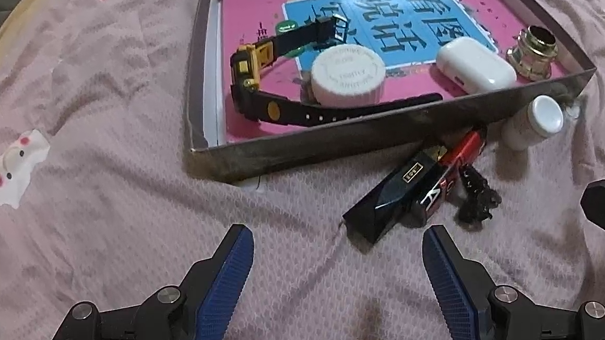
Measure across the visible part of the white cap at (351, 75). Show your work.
Real span ≈ 4.8 cm
Opposite edges: (310, 75), (385, 75)
Apparent span = 385 - 310 = 75 px
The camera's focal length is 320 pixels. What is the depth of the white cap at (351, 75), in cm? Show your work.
Depth = focal length · real span / apparent span = 320 · 4.8 / 75 = 20.5 cm
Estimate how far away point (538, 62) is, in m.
0.21
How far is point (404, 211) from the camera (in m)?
0.18
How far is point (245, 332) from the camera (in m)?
0.14
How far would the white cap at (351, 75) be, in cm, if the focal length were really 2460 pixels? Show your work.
Depth = focal length · real span / apparent span = 2460 · 4.8 / 75 = 157.4 cm
